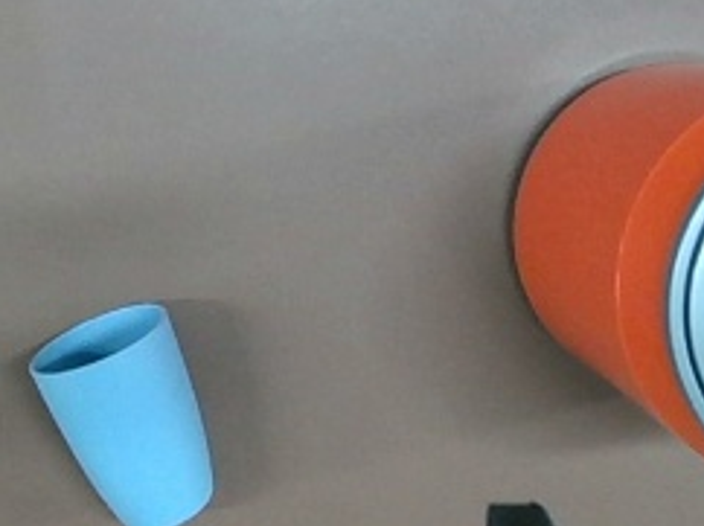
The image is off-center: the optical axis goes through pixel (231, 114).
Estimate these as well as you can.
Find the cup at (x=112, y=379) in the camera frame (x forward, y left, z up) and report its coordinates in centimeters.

(58.2, 6.2, -13.7)

